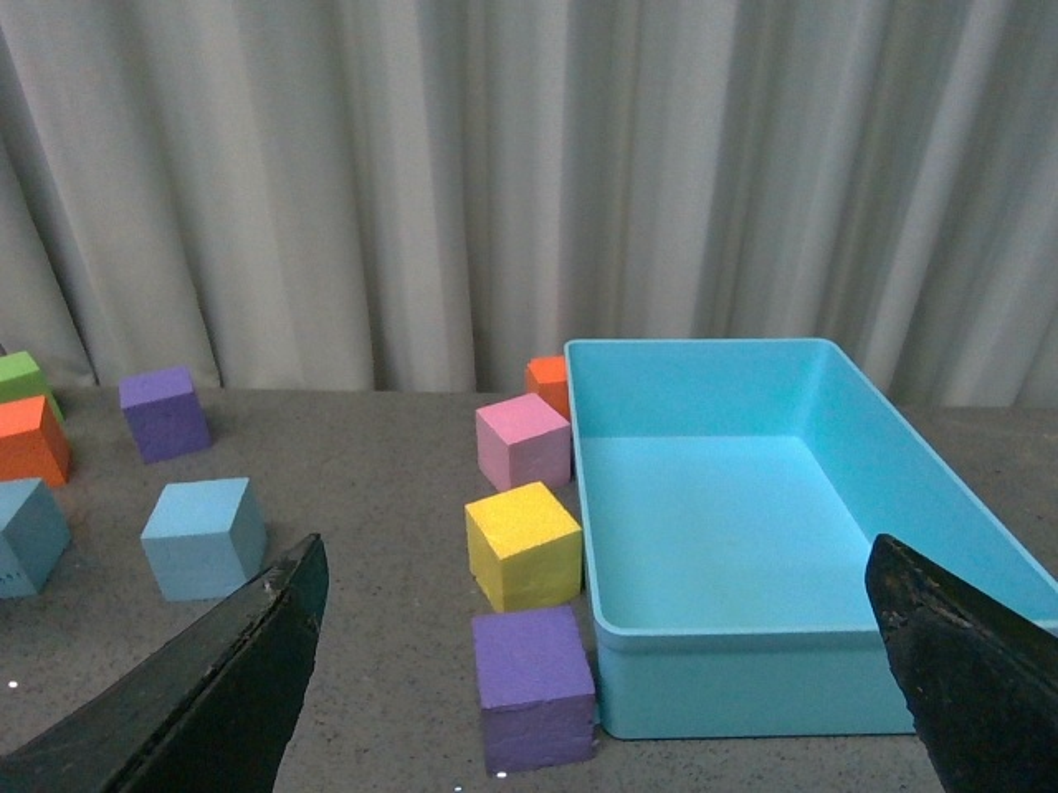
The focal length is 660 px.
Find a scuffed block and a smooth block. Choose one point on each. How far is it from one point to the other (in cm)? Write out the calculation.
Scuffed block: pixel (25, 532), depth ~ 46.1 cm
Smooth block: pixel (202, 537), depth ~ 43.2 cm
Gap in the image plane ~ 14.0 cm
Depth gap = 46.1 - 43.2 = 2.9 cm
Straight-line distance = sqrt(gap in the image plane**2 + depth gap**2) = sqrt(14.0**2 + 2.9**2) = 14.3 cm
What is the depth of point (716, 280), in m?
0.68
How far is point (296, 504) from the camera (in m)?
0.55
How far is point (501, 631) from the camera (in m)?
0.37
